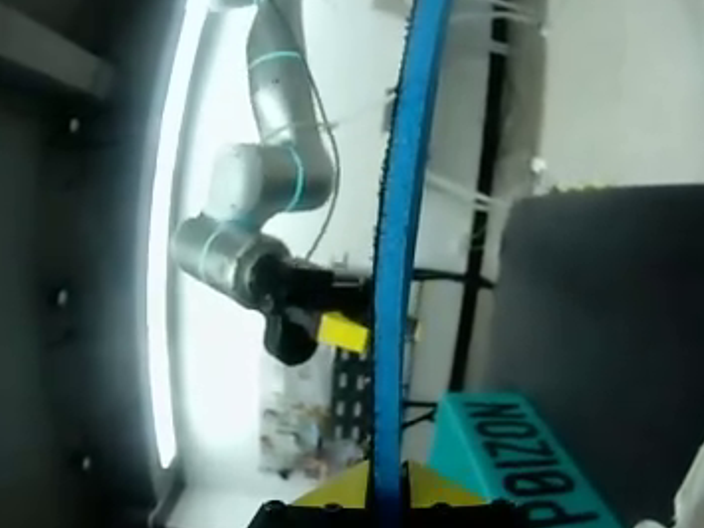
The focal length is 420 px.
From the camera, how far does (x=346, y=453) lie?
3196 millimetres

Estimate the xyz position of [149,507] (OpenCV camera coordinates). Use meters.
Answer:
(-2.003, 2.230, 3.163)

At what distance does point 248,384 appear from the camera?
336.2 centimetres

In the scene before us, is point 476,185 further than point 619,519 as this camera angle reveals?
Yes

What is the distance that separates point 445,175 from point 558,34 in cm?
138.9

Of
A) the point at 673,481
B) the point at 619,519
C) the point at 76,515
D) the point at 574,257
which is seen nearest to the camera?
the point at 673,481

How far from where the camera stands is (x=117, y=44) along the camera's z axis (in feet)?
8.633

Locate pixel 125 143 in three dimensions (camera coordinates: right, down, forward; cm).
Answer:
(-172.8, -94.1, 277.3)

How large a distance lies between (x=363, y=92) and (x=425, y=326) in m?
1.883

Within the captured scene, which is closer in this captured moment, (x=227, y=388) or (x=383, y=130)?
(x=383, y=130)

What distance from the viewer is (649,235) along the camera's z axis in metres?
0.405

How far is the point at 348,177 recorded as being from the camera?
305.0 cm

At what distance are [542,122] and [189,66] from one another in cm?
253.5

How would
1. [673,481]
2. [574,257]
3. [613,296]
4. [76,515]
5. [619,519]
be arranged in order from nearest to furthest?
[673,481] → [619,519] → [613,296] → [574,257] → [76,515]

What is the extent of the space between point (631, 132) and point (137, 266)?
10.479 ft

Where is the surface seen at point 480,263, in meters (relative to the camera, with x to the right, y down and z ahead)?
(1.007, -0.017, 3.179)

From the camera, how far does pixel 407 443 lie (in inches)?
134.44

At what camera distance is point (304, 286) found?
42.7cm

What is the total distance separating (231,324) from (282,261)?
2.995 metres

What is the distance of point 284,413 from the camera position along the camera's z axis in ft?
10.921

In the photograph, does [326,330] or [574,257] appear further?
[574,257]

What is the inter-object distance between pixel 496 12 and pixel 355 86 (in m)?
1.209

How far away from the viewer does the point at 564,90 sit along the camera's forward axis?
2036 millimetres
